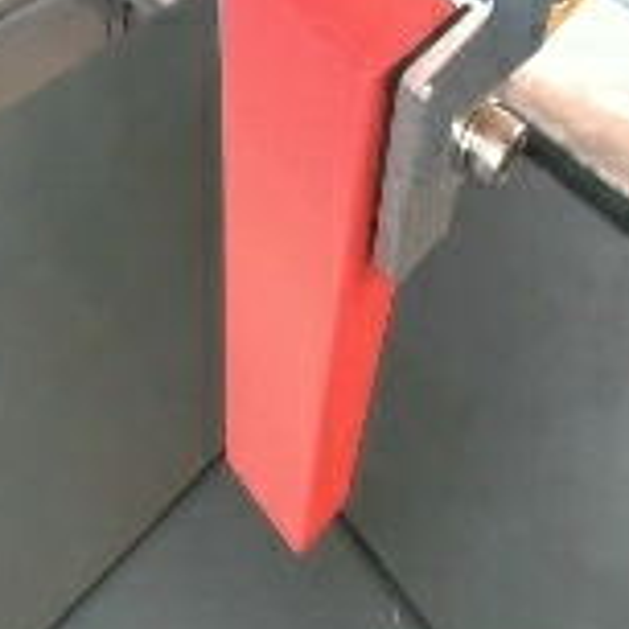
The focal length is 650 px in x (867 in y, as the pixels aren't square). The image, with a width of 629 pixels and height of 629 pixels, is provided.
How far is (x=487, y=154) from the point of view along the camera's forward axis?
0.369 ft

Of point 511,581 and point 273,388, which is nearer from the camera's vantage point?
point 273,388

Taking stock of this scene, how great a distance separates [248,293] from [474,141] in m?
0.077

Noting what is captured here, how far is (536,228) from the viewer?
0.367m

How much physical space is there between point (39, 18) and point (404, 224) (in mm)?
778

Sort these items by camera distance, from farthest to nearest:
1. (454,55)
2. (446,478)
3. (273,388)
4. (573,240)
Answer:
(446,478) → (573,240) → (273,388) → (454,55)

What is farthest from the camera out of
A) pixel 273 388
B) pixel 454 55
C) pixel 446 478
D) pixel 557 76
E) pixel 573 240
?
pixel 557 76

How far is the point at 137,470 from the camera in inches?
15.82

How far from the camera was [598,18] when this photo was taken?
1.361ft

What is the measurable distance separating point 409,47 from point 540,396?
0.917ft

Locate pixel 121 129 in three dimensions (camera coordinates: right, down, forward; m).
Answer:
(-0.118, -0.085, 0.386)

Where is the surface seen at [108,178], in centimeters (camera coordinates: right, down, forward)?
(-12.4, -6.2, 38.3)

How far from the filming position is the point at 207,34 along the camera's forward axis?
16.37 inches

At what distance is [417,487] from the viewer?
0.391 metres

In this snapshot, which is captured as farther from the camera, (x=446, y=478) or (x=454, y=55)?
(x=446, y=478)

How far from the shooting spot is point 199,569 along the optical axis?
0.404 meters

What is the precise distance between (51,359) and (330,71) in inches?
11.95

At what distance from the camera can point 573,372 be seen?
35.3 cm

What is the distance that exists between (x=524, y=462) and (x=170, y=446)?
215 millimetres

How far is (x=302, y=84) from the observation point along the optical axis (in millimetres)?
121

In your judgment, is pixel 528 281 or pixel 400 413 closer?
pixel 528 281

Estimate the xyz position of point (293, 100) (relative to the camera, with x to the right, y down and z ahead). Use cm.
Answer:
(-0.4, -3.1, 12.4)

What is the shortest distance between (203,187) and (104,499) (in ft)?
0.525
